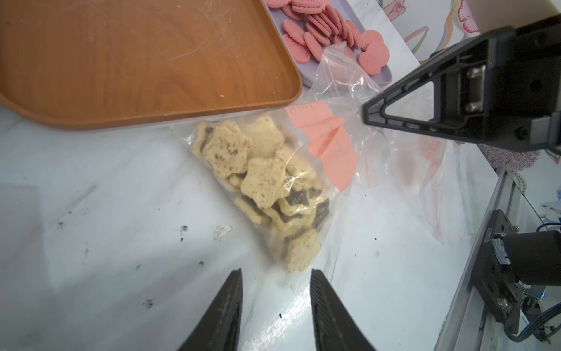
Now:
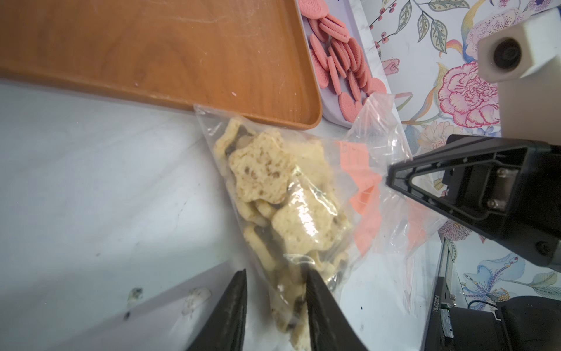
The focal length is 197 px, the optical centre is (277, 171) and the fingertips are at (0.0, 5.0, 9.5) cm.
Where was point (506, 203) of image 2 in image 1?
[482, 102]
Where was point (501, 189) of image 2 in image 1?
[476, 89]
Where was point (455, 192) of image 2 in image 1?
[438, 108]
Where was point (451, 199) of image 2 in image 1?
[437, 118]
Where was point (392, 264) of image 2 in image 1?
[414, 201]
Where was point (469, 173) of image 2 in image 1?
[445, 85]
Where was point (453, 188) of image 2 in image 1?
[436, 105]
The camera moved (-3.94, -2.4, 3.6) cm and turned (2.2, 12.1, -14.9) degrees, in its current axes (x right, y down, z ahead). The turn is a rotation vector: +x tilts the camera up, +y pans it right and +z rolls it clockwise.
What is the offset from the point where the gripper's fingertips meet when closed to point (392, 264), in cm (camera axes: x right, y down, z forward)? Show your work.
In image 1: (414, 201)
Lens distortion: small
Corrected for the turn = (414, 201) rotated by (-2.2, -12.1, 14.9) degrees = (349, 231)
Disparity in x = 349 - 392 = -43 px
Pixels from centre = 349 - 277 = 72 px
Depth = (focal length * move right - pixels from centre * move ahead) / disparity = (197 * (-3.94) - 72 * 3.6) / (-43) = (-776.18 - 259.2) / (-43) = -1035.38 / (-43) = 24.1 cm
Right of the camera: about 14.0 cm
Down from the camera: about 10.8 cm
From the fingertips = (right, down, depth) - fingertips = (14.0, 10.8, 24.1) - (0.0, 5.0, 9.5) = (14.0, 5.8, 14.6) cm
Would the fingertips close on that exact spot? no
